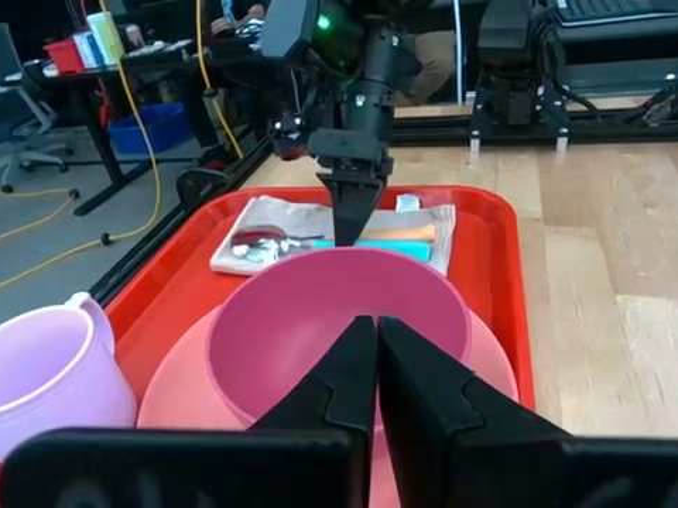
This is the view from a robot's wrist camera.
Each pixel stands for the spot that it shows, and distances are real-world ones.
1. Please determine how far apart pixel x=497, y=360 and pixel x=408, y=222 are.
about 20.2 centimetres
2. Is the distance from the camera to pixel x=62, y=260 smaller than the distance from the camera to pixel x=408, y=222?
no
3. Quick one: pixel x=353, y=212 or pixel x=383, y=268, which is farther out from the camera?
pixel x=353, y=212
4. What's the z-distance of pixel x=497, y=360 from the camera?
about 30.4 centimetres
